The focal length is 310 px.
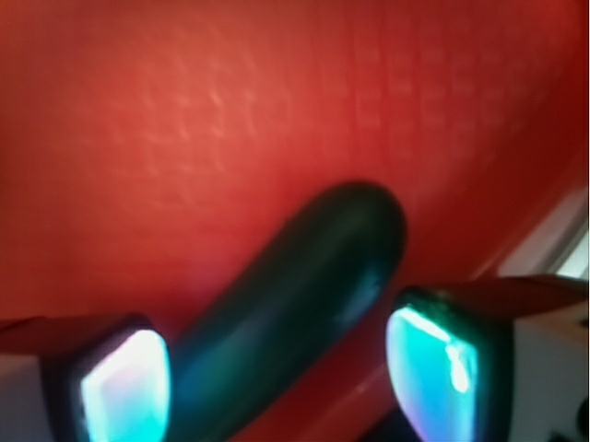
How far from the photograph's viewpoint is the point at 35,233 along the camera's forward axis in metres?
0.084

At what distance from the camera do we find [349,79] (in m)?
0.081

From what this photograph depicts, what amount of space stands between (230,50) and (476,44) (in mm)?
69

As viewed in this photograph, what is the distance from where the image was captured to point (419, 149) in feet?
0.278

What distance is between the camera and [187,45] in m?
0.078

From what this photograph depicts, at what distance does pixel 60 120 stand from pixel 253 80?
0.179ft

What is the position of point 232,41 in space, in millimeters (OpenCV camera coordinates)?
(-13, -49, 78)

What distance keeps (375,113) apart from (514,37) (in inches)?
1.95

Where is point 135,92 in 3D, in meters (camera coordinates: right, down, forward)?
(-0.039, -0.036, 0.079)

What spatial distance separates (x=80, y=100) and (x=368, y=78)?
3.10 inches

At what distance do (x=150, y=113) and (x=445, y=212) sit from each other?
0.286ft

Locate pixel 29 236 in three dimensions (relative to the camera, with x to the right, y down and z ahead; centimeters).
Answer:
(-7.4, 0.3, 8.4)

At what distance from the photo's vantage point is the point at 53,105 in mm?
79

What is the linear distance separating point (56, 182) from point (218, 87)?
53mm

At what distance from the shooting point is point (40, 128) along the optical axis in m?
0.079

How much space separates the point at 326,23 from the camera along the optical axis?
0.078 meters

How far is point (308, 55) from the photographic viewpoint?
8.0 centimetres

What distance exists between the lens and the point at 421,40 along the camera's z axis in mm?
80
